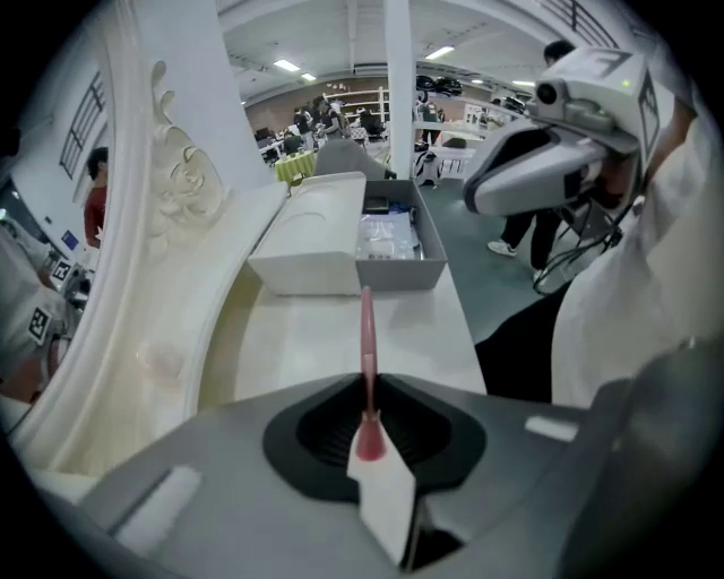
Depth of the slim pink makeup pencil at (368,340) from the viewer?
12 cm.
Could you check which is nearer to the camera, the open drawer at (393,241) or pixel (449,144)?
The open drawer at (393,241).
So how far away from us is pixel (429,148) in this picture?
211 cm.
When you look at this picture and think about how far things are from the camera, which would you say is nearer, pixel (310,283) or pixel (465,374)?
Pixel (465,374).
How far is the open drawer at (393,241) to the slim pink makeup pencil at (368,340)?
21 cm.
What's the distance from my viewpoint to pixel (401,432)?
8 cm.
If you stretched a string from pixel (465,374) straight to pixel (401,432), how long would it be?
14 cm.
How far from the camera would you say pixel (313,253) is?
18 cm.
